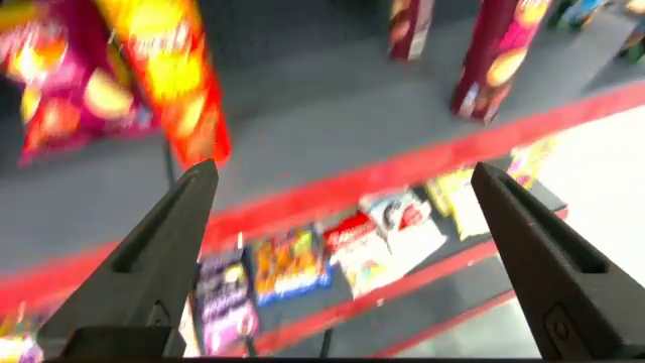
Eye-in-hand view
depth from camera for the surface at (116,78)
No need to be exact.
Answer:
17 inches
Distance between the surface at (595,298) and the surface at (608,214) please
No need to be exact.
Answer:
75 inches
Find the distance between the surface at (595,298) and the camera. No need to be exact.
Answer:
3 inches
